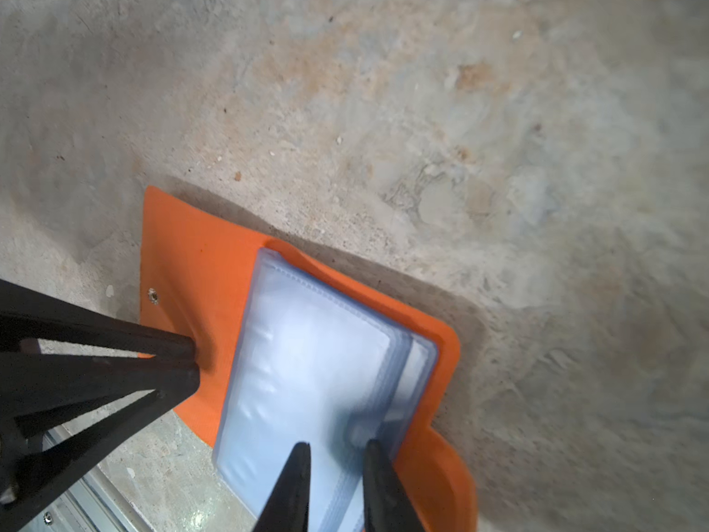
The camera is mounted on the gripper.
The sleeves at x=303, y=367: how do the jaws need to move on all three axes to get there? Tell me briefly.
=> Shift 9mm left, 14mm up and 23mm forward.
